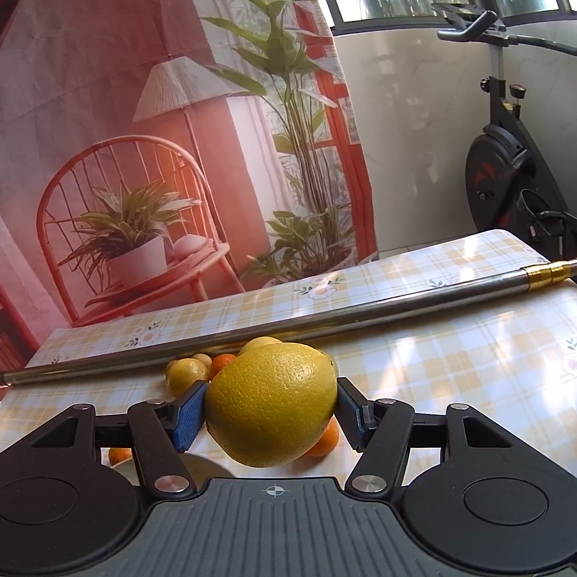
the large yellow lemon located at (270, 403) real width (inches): 1.9
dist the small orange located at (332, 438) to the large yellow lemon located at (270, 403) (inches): 6.1
